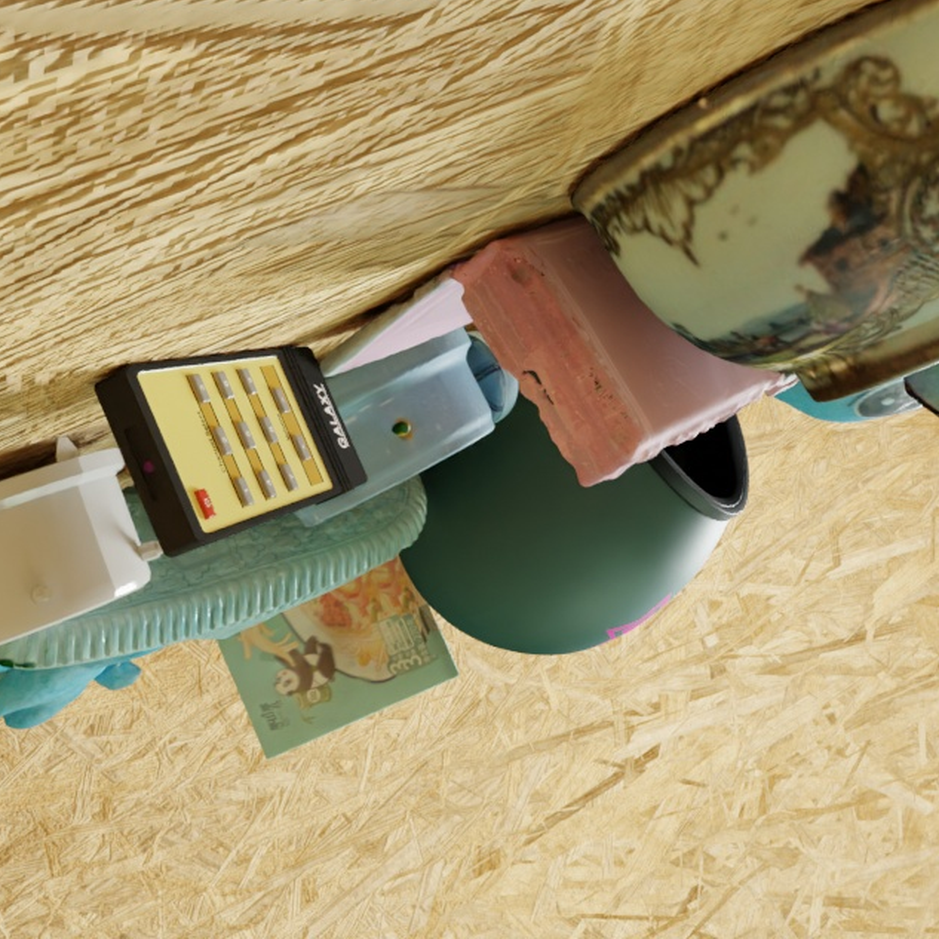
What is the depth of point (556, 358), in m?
0.51
